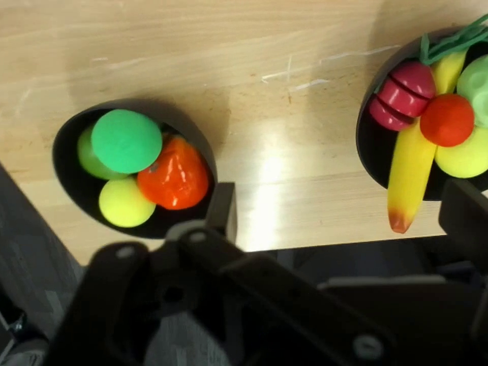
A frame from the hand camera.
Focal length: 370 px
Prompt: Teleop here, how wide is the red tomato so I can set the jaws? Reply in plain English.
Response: To fit around the red tomato, the fingers should spread 4.3 cm.

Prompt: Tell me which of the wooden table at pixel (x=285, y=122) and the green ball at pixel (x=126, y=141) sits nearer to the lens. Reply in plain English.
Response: The nearer to the camera, of the wooden table and the green ball at pixel (x=126, y=141), is the green ball.

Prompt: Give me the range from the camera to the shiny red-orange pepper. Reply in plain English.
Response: Looking through the camera, the shiny red-orange pepper is about 38.1 cm away.

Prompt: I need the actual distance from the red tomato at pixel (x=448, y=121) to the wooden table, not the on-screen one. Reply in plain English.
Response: Going straight from the red tomato to the wooden table covers 17.2 cm.

